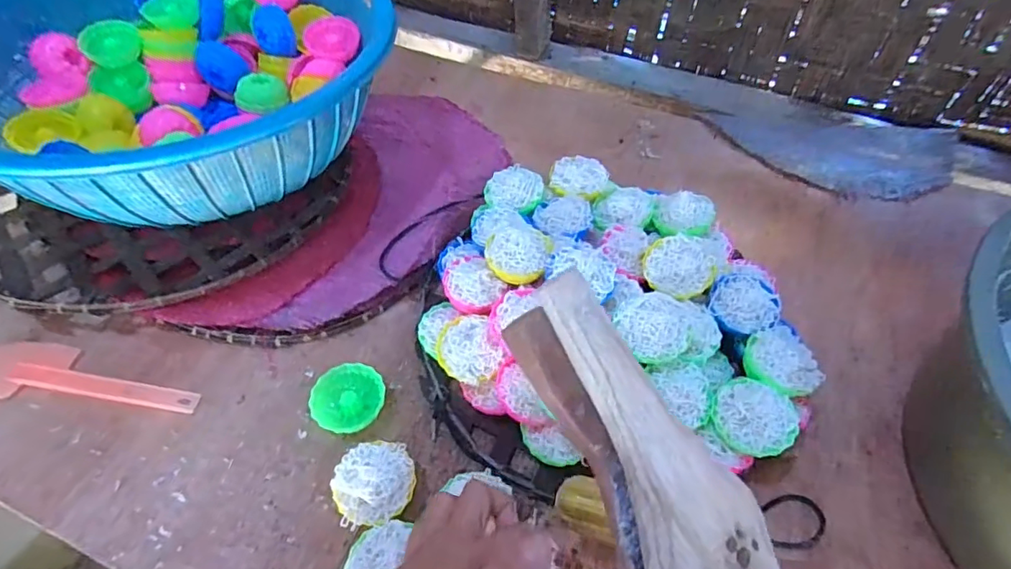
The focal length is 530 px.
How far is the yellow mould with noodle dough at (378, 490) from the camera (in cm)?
41.5
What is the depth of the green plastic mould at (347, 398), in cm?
46.4
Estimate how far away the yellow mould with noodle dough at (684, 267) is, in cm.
48.4
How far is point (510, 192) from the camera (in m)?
0.534
